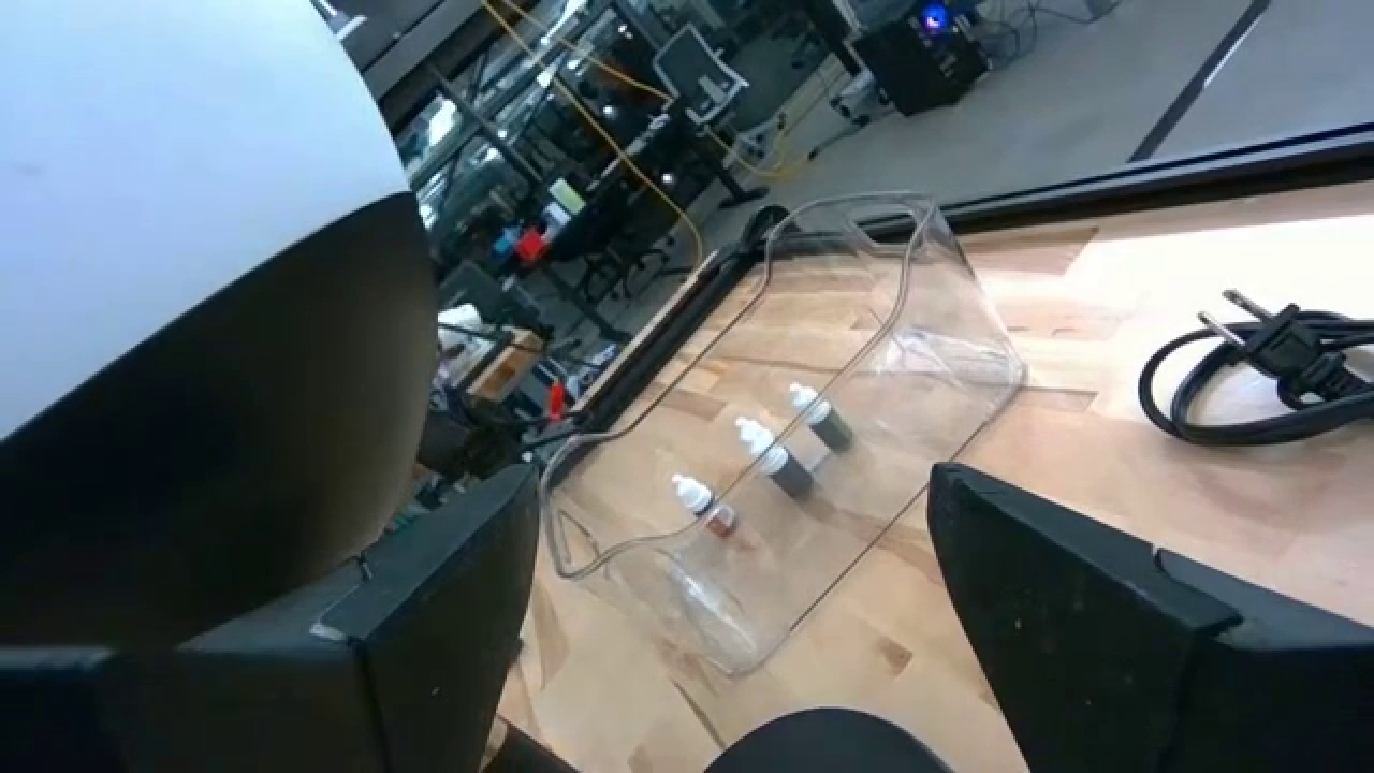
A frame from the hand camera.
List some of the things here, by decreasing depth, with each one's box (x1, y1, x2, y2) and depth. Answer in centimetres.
office chair: [588, 228, 670, 301]; 446.3 cm
office chair: [653, 24, 775, 208]; 439.7 cm
office chair: [539, 183, 623, 307]; 434.8 cm
black computer tower: [852, 13, 988, 116]; 323.4 cm
clear plastic bin: [541, 193, 1024, 672]; 49.9 cm
small dropper bottle: [672, 475, 739, 539]; 44.4 cm
small dropper bottle: [736, 417, 814, 500]; 43.1 cm
small dropper bottle: [790, 382, 854, 451]; 42.0 cm
black power cord: [1138, 290, 1374, 447]; 23.9 cm

